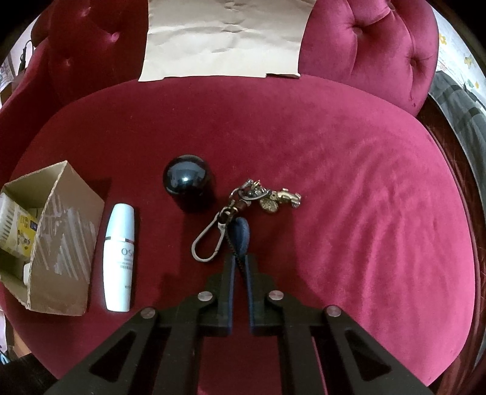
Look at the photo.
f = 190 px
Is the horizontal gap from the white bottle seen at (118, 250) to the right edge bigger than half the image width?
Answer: yes
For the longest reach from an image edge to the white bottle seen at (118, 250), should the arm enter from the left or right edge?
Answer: right
